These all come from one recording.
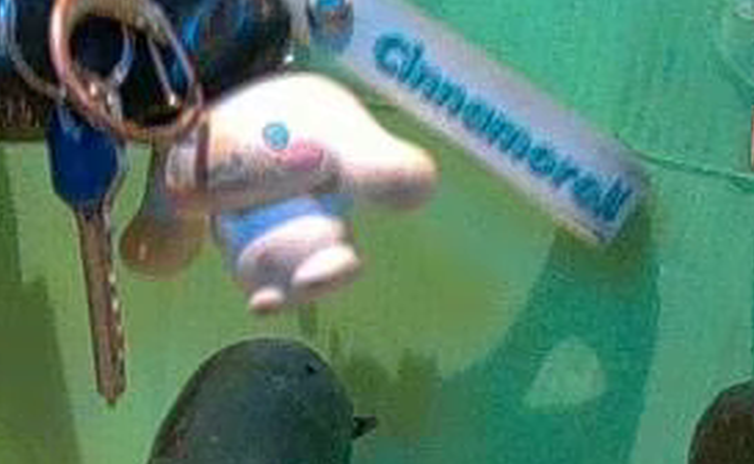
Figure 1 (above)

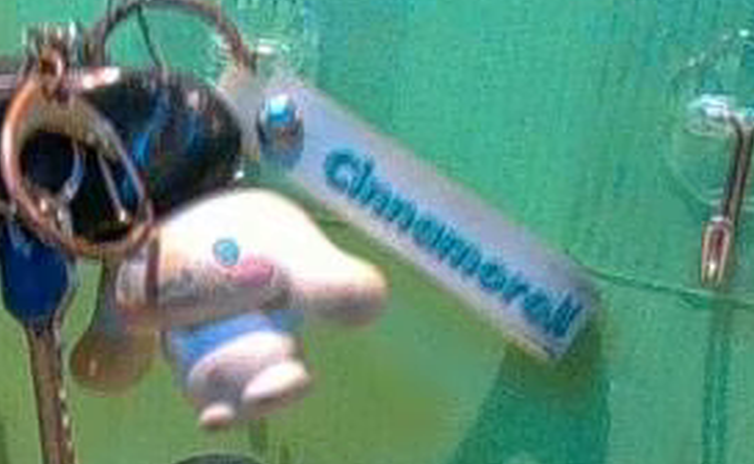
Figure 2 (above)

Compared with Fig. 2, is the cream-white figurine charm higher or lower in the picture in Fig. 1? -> higher
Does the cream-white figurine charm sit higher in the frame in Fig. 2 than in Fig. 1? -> no
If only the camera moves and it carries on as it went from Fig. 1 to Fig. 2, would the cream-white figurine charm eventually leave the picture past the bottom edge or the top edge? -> the bottom edge
